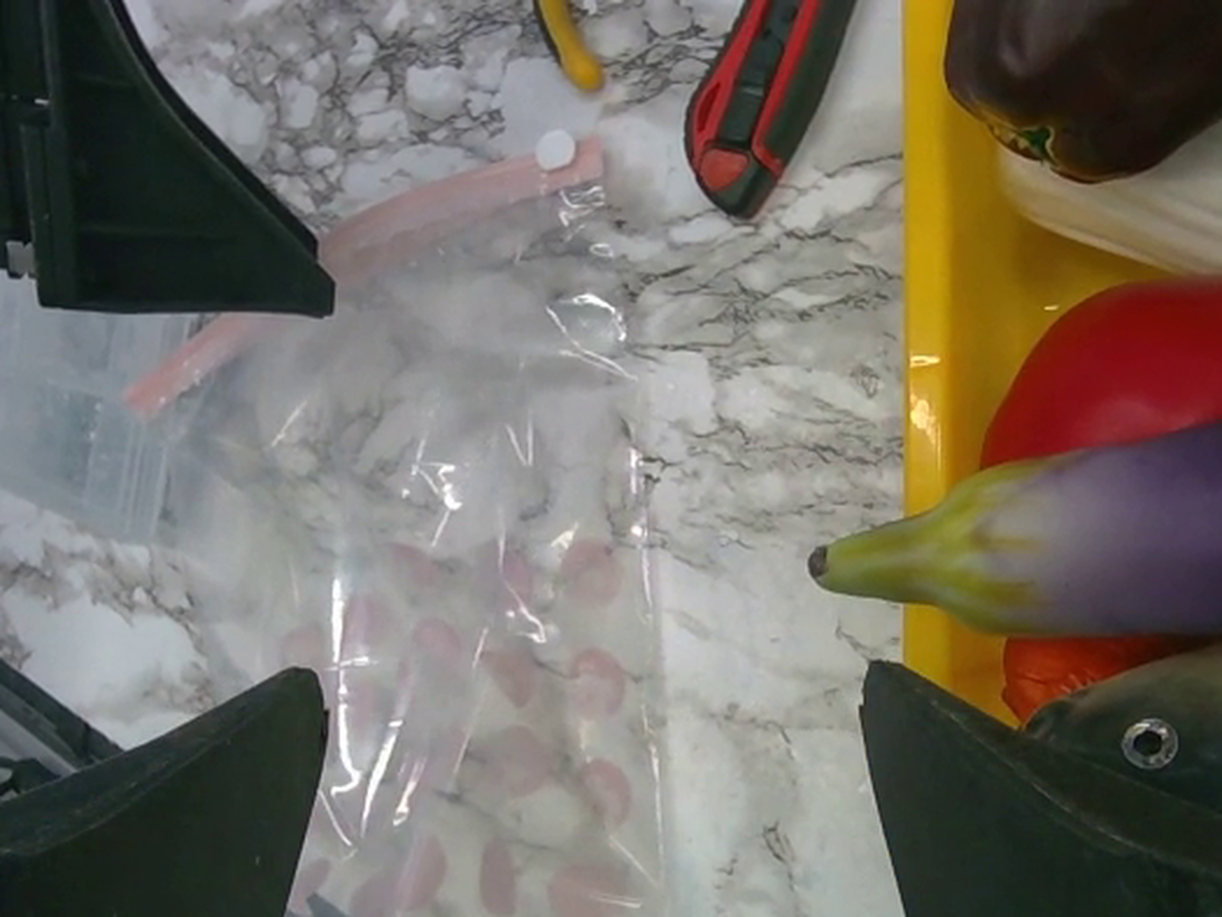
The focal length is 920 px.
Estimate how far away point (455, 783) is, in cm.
38.0
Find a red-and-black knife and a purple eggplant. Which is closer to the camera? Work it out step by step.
Red-and-black knife: at (752, 105), depth: about 29.0 cm
Purple eggplant: at (1218, 524), depth: about 14.3 cm
Compare the depths: 14.3 < 29.0
Closer: purple eggplant
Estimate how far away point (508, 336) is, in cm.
36.8
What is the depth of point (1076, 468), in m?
0.155
